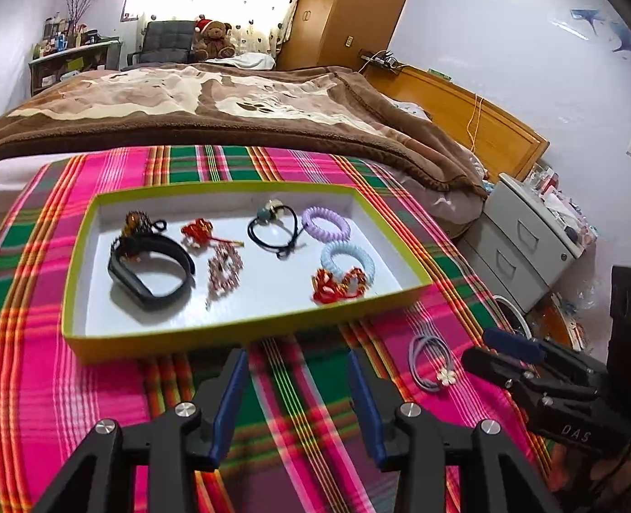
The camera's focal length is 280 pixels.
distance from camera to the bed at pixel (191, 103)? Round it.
70 centimeters
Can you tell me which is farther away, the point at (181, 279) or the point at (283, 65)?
the point at (283, 65)
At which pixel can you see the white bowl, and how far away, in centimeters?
not in this picture
